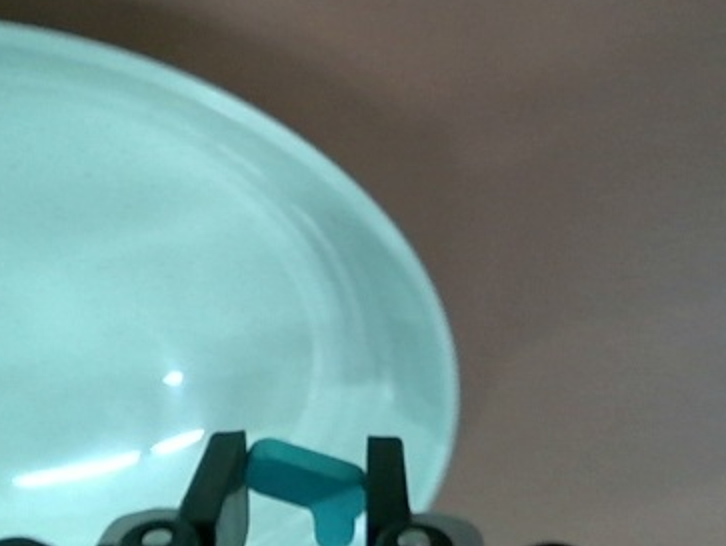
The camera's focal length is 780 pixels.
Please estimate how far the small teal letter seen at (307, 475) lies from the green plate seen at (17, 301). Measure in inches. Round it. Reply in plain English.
3 inches or so.

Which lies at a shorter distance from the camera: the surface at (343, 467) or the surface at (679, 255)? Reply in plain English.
The surface at (343, 467) is closer to the camera.

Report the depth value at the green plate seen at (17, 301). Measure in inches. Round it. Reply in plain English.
The depth is 7 inches.

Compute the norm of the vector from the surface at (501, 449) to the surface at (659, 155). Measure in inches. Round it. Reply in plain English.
It comes to 4 inches.

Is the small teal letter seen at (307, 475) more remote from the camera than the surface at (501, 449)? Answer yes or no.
No

